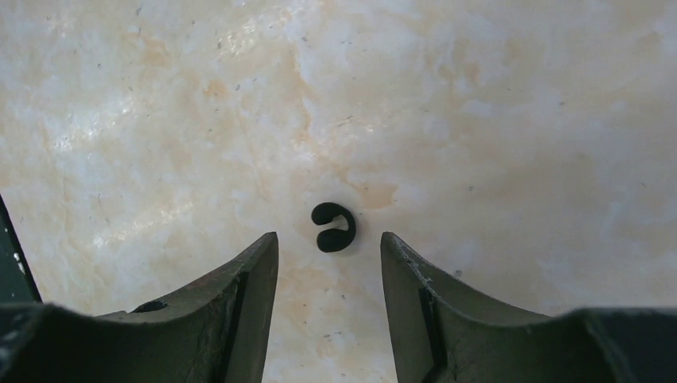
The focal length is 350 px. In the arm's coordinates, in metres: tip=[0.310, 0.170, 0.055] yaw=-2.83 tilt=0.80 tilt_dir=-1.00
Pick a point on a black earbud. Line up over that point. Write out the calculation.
Black earbud: at (334, 238)
Where the gripper would land: (349, 224)
Gap right in the image ≈ -0.008 m
Gap up in the image ≈ -0.008 m
Image right, in the arm's axes = (cos(yaw), sin(yaw)) = (cos(-2.83), sin(-2.83)) = (-0.952, -0.307)
Image up, in the arm's axes = (-sin(yaw), cos(yaw)) = (0.307, -0.952)
Move = gap right × image right + gap up × image up = -0.008 × (-0.952, -0.307) + (-0.008) × (0.307, -0.952) = (0.005, 0.010) m
Target = tip + move = (0.310, 0.170) + (0.005, 0.010) = (0.315, 0.180) m
Length of the move = √(0.005² + 0.010²) = 0.011 m
Lined up before moving (within 0.02 m)? 0.011 < 0.02, so yes
